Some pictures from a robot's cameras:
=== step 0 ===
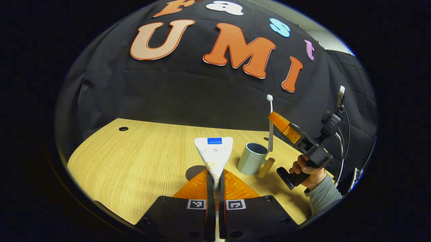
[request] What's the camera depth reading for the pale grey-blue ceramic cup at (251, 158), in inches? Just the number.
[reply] 12
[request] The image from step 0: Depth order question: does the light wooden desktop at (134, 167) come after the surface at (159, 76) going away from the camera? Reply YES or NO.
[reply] NO
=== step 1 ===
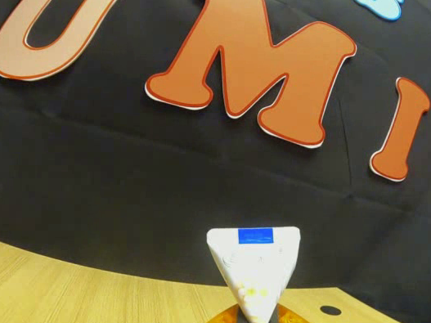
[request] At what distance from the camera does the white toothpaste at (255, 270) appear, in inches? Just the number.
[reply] 4
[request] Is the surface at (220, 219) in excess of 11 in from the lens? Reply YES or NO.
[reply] YES
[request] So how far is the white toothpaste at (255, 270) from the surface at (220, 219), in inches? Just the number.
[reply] 16
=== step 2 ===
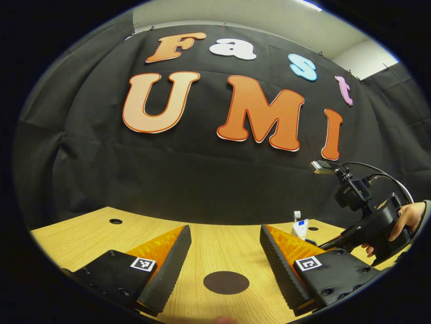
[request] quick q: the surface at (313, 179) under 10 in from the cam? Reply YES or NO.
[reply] NO
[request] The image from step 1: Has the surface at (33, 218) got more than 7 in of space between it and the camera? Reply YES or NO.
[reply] YES
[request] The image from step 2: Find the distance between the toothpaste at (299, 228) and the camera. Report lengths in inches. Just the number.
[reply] 9
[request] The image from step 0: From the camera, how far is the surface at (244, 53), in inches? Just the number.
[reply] 17
